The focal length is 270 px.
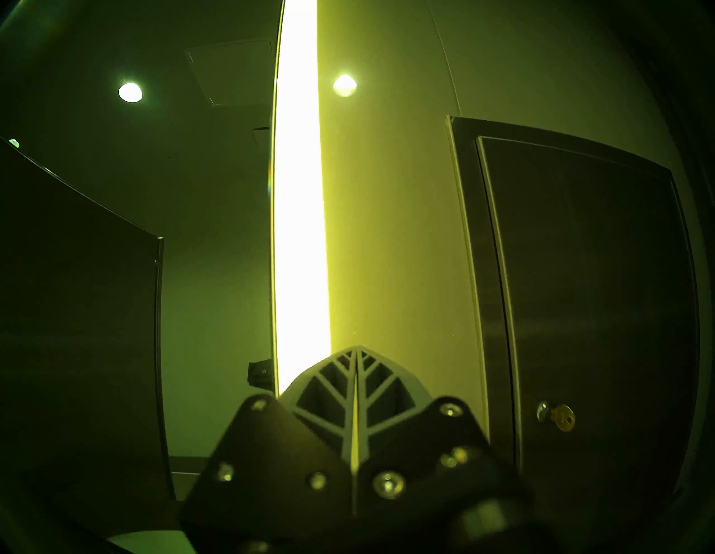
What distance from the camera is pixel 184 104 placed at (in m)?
1.790

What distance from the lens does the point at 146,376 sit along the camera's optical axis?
1.036 metres

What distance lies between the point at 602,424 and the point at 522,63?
418mm

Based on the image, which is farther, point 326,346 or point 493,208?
point 493,208

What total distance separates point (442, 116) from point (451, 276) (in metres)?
0.156

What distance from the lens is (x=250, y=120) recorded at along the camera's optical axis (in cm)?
200.0

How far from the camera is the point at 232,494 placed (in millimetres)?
49

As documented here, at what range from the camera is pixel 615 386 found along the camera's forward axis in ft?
0.735

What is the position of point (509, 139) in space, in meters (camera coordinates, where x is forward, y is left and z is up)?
(0.248, -0.152, 0.137)

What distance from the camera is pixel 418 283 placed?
219mm

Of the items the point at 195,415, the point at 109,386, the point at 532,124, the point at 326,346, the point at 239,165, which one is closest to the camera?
the point at 326,346

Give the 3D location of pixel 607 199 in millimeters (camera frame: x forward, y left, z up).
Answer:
(256, -281, 88)

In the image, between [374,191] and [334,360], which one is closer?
[334,360]

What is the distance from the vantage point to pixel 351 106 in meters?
0.238

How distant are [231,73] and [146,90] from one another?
71.2 cm

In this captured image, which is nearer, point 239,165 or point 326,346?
point 326,346

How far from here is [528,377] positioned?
0.214 meters

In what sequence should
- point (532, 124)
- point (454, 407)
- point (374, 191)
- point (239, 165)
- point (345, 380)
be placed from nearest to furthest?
point (454, 407), point (345, 380), point (374, 191), point (532, 124), point (239, 165)

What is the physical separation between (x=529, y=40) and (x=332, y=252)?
0.406 m

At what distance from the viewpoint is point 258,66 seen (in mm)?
1552

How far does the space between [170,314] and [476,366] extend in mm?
2163

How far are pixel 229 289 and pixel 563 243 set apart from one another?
1997 millimetres

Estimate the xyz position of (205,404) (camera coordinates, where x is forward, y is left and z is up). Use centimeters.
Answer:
(177.3, 106.3, -89.1)
